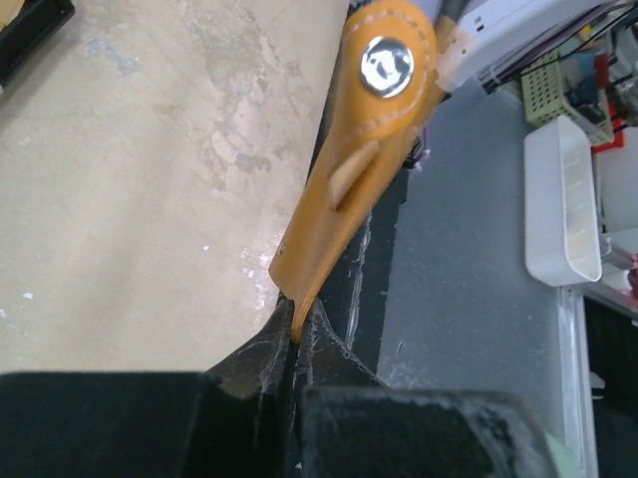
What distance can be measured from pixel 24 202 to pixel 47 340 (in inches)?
5.12

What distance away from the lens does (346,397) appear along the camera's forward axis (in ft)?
0.104

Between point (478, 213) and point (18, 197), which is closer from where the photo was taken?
point (18, 197)

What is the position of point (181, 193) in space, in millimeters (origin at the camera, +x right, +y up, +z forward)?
(-160, 55, 436)

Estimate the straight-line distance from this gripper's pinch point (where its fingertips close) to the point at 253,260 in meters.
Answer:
0.318

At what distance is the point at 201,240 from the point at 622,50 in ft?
4.466

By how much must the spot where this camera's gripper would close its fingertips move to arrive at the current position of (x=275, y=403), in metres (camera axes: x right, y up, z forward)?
(0.000, -0.004, -0.080)

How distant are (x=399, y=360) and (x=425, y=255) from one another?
0.166 meters

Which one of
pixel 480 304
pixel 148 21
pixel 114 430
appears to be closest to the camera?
pixel 114 430

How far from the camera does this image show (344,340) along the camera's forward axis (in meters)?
0.483

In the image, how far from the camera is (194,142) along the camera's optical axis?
46.0cm

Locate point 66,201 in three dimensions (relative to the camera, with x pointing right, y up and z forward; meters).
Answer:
(-0.252, 0.040, 0.376)

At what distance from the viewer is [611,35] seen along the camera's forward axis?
45.06 inches

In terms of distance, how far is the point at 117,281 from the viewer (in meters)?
0.379

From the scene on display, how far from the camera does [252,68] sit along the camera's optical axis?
20.98 inches

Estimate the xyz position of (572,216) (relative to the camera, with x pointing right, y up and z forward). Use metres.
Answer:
(0.479, 0.050, 0.740)

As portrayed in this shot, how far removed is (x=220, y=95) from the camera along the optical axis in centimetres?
49.6

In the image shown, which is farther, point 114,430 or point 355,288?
point 355,288

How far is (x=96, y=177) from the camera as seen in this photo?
1.296ft

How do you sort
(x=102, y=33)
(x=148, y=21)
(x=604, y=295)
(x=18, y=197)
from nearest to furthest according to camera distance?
(x=18, y=197)
(x=102, y=33)
(x=148, y=21)
(x=604, y=295)

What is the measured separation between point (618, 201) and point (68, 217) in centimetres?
297.2

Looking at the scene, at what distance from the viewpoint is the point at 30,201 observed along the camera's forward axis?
360 millimetres

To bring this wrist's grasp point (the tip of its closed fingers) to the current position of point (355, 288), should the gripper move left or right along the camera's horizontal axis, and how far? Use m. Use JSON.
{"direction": "right", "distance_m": 0.049}

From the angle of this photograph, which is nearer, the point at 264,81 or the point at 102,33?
the point at 102,33

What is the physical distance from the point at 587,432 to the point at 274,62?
817 mm

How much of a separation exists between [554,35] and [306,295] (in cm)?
84.3

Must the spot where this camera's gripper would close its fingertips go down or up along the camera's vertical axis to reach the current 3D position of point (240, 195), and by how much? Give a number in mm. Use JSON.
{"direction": "up", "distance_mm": 82}
